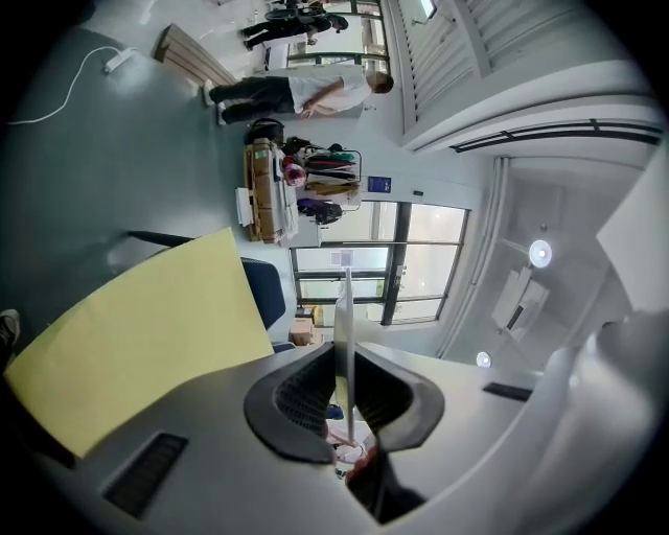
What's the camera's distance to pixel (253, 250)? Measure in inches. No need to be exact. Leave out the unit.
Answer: 76
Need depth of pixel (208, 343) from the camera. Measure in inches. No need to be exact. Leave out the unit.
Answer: 13
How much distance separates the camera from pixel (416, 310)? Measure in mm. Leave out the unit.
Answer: 4429
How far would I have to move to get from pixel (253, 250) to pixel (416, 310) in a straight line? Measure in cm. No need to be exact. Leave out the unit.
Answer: 460
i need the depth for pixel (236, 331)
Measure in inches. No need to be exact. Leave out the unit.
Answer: 18
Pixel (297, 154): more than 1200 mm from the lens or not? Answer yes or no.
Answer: yes
